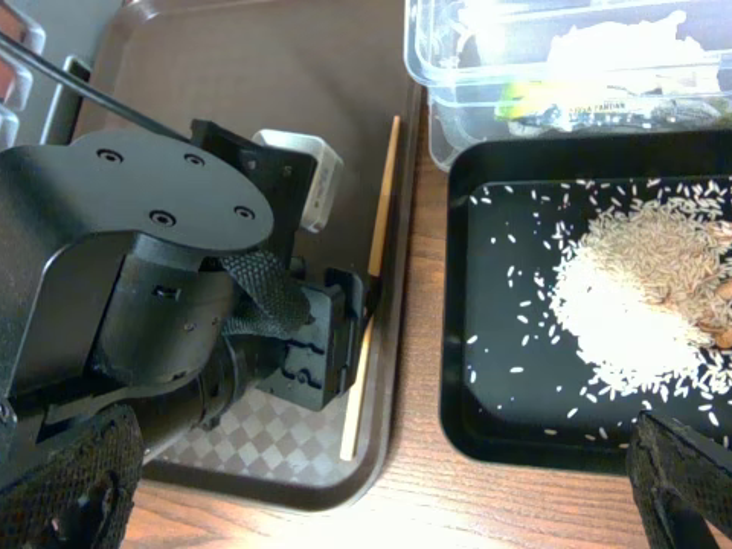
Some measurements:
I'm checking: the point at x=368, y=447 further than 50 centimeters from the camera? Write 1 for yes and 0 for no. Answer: 0
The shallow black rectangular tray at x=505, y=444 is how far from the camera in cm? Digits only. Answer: 28.9
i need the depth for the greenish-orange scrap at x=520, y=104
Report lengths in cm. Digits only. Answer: 27.0
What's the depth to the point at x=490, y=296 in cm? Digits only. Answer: 31.4
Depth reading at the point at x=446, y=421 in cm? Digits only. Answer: 28.5
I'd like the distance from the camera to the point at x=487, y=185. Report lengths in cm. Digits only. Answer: 33.1
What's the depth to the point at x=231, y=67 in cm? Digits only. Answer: 41.8
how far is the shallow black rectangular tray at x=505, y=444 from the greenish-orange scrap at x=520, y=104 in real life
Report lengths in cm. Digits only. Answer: 19.5
